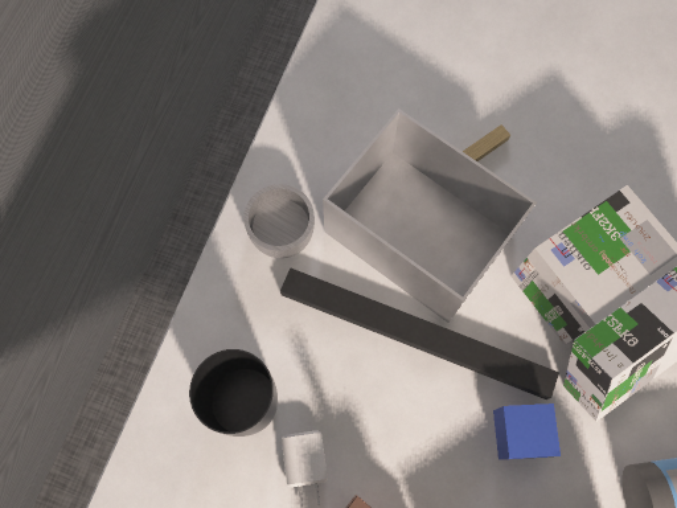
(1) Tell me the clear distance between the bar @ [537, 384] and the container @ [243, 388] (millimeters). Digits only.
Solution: 62
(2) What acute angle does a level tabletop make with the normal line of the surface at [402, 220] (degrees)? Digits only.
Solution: 90
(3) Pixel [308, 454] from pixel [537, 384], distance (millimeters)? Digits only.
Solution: 180
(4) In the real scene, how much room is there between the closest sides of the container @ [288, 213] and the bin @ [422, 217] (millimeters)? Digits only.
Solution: 8
